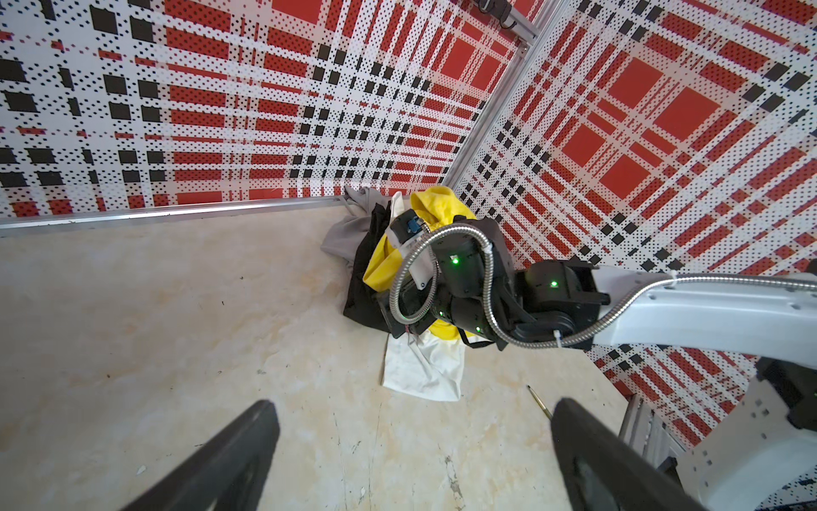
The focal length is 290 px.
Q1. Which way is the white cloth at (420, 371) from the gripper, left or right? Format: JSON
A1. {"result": "right"}

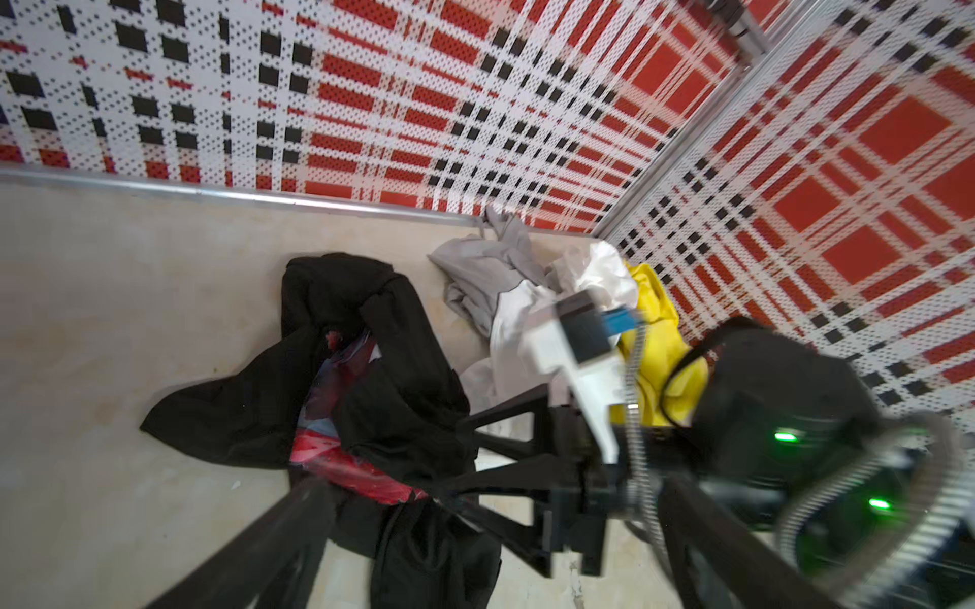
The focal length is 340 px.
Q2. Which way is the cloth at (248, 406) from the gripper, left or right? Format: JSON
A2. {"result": "left"}

